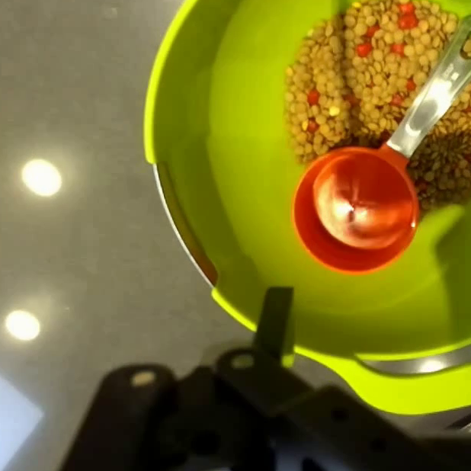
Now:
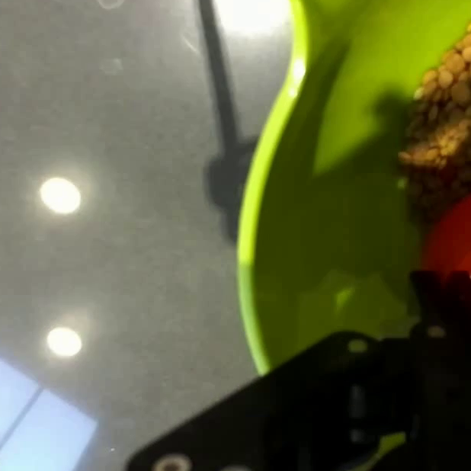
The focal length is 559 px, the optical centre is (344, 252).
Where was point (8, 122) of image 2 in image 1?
[32, 41]
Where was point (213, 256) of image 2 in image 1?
hidden
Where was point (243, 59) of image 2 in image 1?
hidden
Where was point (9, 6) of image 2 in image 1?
out of view
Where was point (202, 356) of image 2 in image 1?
[145, 236]
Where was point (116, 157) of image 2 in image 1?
[103, 75]
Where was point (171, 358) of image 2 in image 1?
[122, 235]
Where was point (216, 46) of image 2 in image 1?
hidden
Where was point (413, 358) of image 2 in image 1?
on the gripper
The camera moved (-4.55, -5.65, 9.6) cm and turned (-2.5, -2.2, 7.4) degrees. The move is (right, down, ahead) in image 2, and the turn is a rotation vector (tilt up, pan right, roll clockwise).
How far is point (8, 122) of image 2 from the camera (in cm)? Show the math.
Match in image 1: (32, 41)
Lens distortion: small
Without the rotation = (32, 41) rotated by (2.5, 2.2, -7.4) degrees = (29, 58)
Parallax in y = 58 - 122 = -64 px
Pixels from centre = 58 - 252 = -194 px
Depth = (focal length * move down - pixels from centre * move ahead) / parallax = (559 * (-5.65) - (-194) * 9.6) / (-64) = (-3158.35 - (-1862.4)) / (-64) = -1295.95 / (-64) = 20.2 cm
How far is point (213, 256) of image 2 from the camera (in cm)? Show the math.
Match in image 1: hidden, so can't triangulate
Estimated depth: about 22.5 cm
